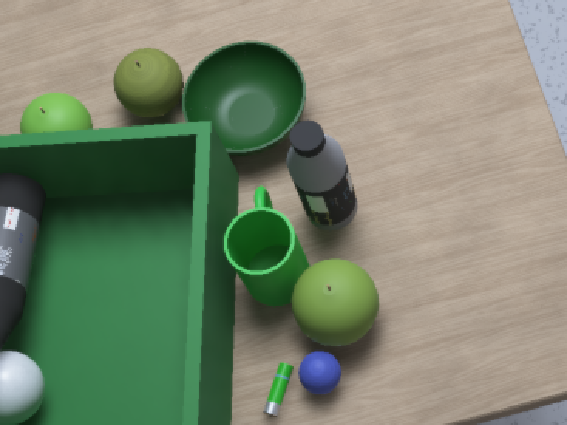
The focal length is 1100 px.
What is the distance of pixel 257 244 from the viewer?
107.6 cm

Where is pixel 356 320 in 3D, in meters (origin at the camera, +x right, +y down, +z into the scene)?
(0.066, 0.098, 0.985)

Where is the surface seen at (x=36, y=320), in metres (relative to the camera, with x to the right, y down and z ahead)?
(-0.247, 0.109, 1.106)

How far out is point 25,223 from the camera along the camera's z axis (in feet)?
3.511

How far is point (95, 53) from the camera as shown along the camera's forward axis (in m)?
1.225

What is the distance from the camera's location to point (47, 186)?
3.717 ft

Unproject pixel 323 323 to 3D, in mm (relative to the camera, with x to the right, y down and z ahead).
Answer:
(36, 100, 985)

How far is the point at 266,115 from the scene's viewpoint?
3.775ft

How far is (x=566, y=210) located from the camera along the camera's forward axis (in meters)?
1.053

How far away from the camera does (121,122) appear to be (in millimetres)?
1184

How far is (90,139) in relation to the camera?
1.040m

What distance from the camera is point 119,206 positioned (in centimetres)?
114.0
